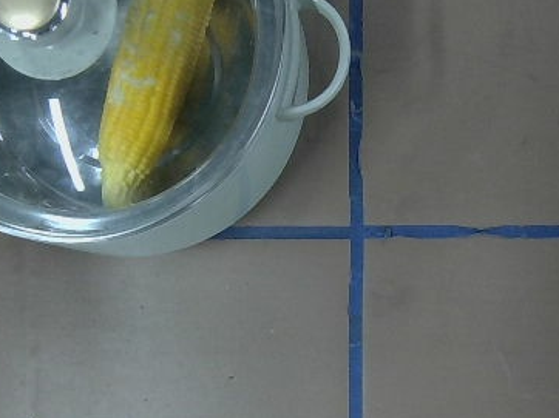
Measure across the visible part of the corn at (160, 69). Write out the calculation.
Physical size ~ 4.6 cm
Endpoints: (116, 57), (192, 79)
Size in the image = sqrt((192 - 116)**2 + (79 - 57)**2) = 79 px
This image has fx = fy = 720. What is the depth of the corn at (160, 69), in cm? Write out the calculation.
Depth = focal length * physical size / size in the image = 720 * 4.6 / 79 = 41.9 cm
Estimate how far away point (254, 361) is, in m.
0.536
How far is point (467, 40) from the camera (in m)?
0.525
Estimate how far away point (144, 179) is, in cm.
45.6
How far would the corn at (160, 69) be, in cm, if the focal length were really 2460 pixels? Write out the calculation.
Depth = focal length * physical size / size in the image = 2460 * 4.6 / 79 = 143.2 cm
